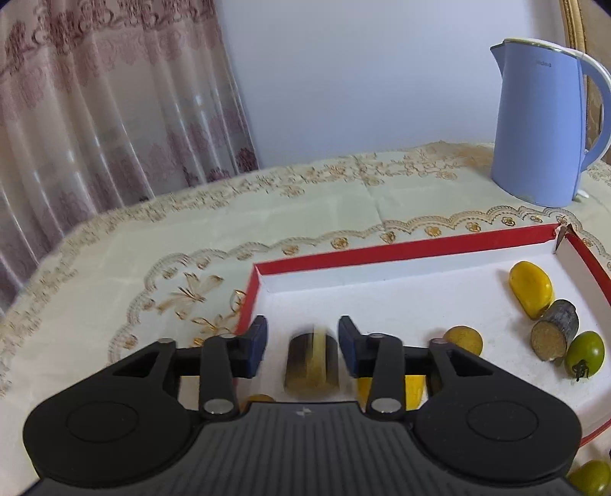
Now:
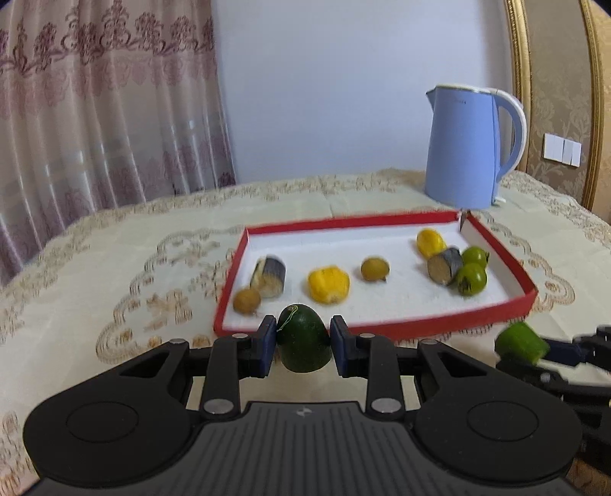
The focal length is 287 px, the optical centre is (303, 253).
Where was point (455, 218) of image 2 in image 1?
[552, 237]
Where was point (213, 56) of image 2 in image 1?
[215, 22]
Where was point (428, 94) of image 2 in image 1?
[493, 49]
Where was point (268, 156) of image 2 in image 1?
[289, 127]
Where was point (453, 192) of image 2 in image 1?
[531, 184]
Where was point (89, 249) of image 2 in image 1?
[75, 277]
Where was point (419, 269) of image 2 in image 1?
[516, 332]
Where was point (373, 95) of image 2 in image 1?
[405, 53]
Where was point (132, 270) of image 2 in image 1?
[114, 320]
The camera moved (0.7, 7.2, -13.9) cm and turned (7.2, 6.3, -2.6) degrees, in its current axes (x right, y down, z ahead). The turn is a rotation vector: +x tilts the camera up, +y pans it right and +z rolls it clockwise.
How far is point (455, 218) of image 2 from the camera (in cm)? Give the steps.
Same point in image 1: (552, 237)
Lens distortion: too large to triangulate
Depth by eye ~ 37.6 cm
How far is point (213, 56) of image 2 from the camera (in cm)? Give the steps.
Same point in image 1: (215, 22)
Lens distortion: too large to triangulate
Depth by eye ~ 106.4 cm
